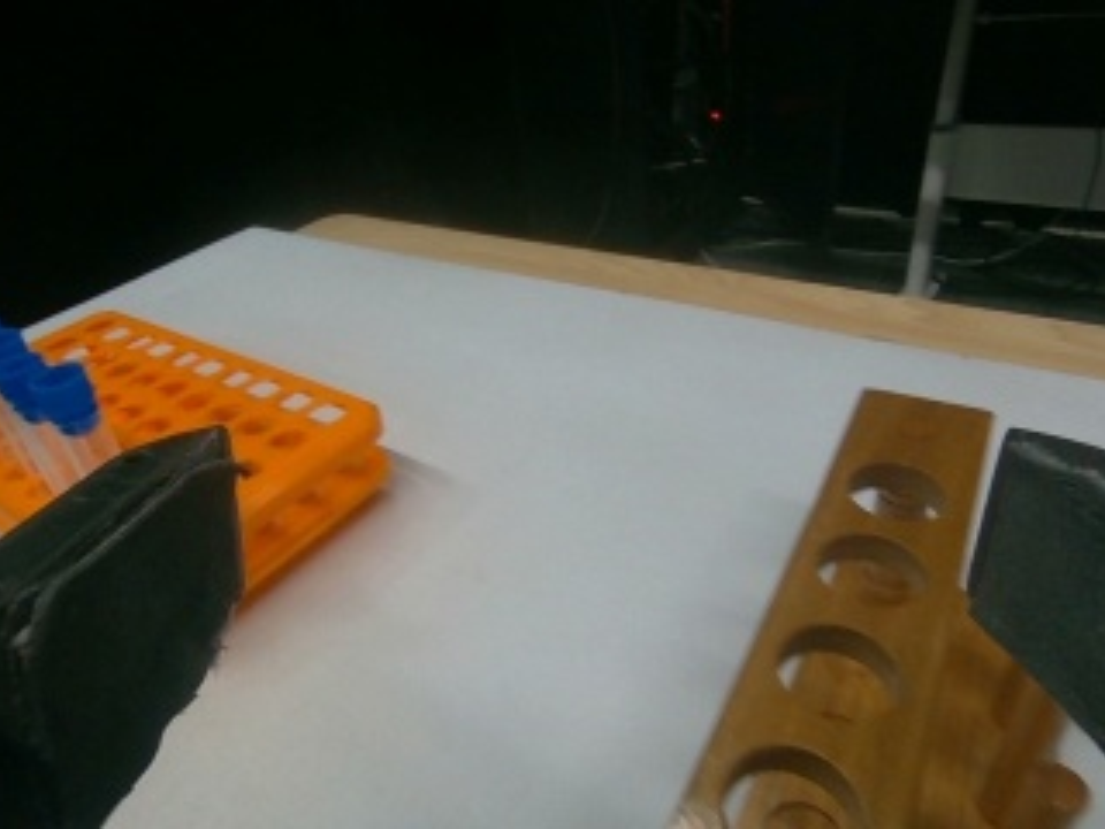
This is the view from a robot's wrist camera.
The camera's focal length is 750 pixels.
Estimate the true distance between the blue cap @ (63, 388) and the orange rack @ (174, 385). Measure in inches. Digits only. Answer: 5.6
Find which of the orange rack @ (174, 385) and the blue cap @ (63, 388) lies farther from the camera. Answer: orange rack
